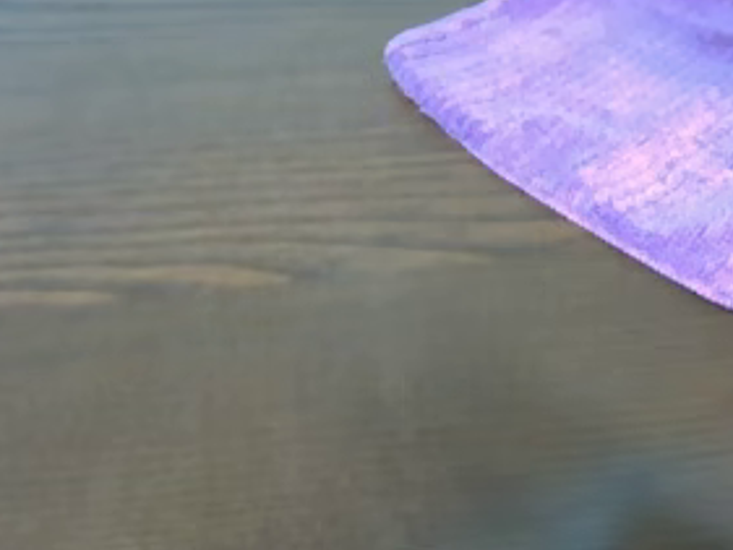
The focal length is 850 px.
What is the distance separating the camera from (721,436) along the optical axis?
242 mm

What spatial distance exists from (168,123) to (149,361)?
142 mm

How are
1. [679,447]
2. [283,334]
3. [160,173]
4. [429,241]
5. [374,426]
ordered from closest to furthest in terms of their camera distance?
[679,447] → [374,426] → [283,334] → [429,241] → [160,173]

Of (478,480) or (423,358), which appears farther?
(423,358)

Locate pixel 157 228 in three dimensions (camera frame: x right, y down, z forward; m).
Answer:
(-0.078, -0.017, 0.353)

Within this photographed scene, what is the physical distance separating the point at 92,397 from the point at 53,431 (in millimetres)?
16

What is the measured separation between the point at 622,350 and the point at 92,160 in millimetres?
242

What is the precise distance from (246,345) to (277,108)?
0.143 m

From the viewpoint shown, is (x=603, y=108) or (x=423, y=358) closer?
(x=423, y=358)

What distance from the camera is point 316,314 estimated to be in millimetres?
306

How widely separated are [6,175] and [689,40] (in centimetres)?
31.3

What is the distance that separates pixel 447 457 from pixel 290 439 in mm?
49

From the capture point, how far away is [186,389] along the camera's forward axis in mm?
290

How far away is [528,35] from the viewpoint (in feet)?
1.375

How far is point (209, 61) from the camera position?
0.442 meters

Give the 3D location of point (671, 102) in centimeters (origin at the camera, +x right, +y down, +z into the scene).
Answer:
(13.5, -7.7, 36.7)

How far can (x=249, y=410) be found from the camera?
0.917 ft

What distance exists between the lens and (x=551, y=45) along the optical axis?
1.348ft

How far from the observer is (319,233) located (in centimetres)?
33.8

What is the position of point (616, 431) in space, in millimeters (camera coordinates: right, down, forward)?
(77, 48, 250)

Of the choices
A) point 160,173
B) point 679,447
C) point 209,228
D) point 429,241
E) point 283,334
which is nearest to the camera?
point 679,447

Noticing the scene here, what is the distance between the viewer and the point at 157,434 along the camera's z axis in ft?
0.913

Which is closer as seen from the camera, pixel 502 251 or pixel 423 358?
pixel 423 358
